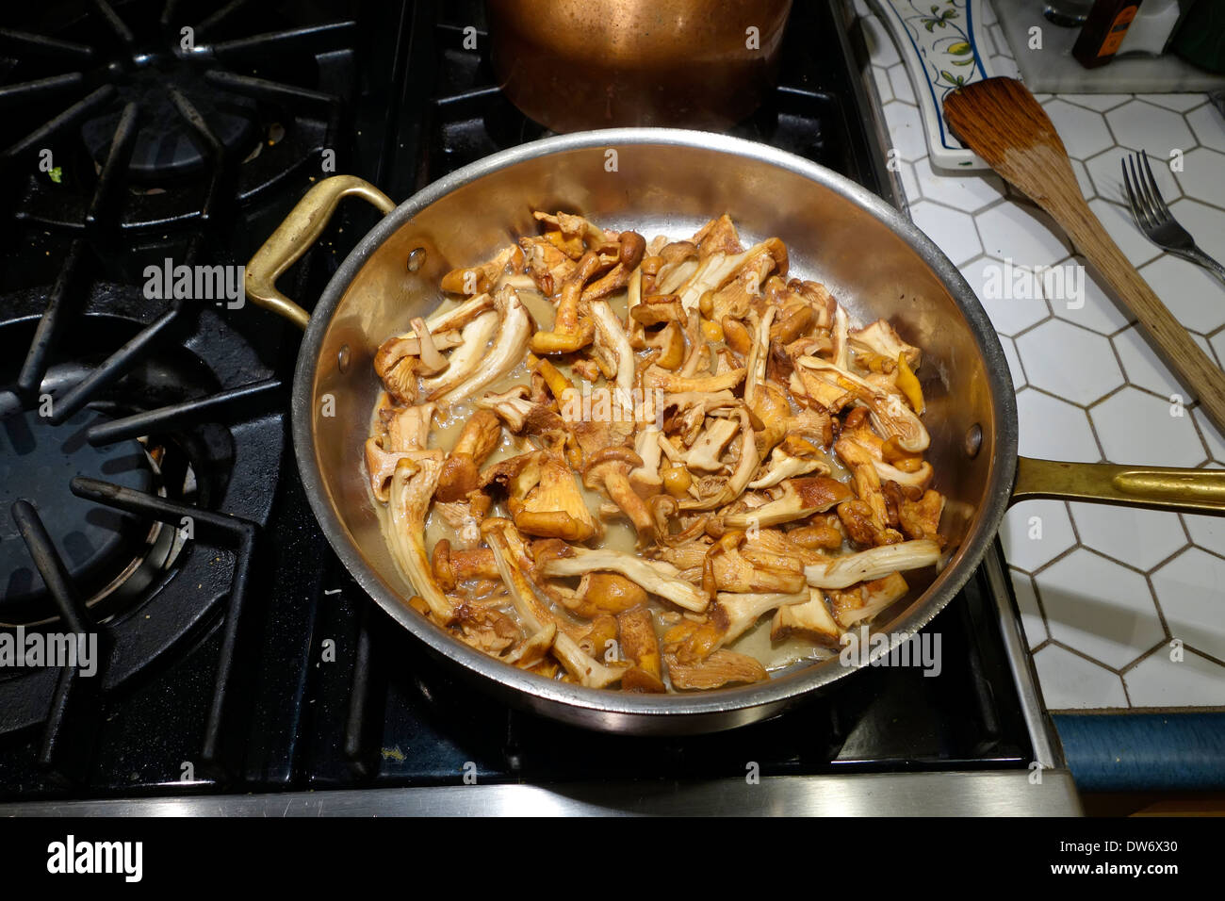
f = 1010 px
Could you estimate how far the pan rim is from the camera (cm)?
Depth: 34.8 cm.
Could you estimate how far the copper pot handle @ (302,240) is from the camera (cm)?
Depth: 44.5 cm.
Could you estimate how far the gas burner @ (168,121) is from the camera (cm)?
Depth: 54.9 cm.
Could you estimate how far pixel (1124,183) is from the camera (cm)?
Depth: 59.1 cm.
